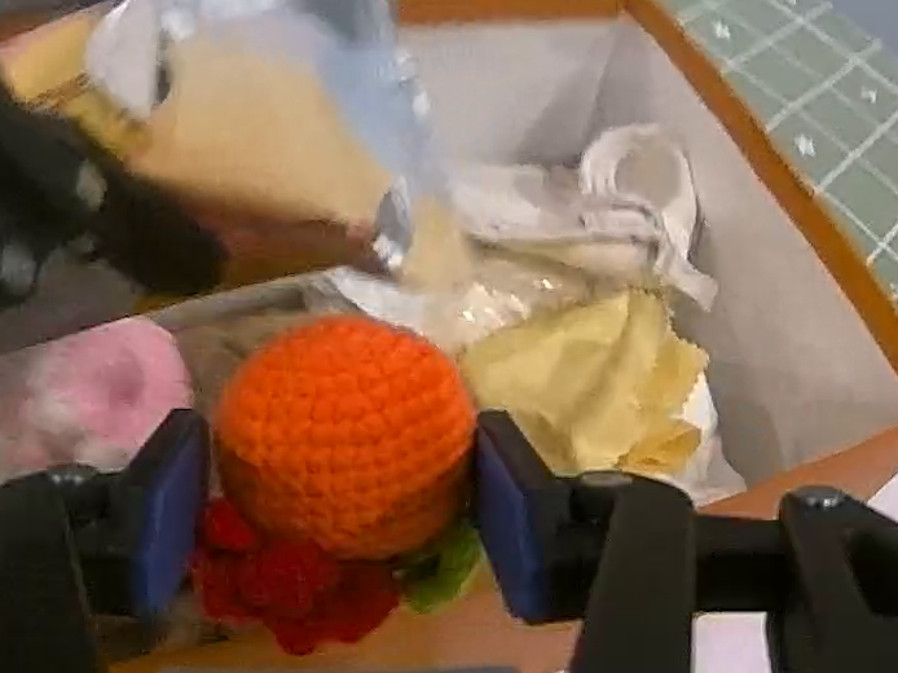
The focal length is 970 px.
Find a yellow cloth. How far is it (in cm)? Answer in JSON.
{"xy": [598, 378], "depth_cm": 26.2}
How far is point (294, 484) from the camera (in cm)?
12.7
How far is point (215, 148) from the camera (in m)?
0.173
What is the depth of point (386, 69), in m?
0.193
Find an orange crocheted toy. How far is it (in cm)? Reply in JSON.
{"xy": [346, 425], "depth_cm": 12.9}
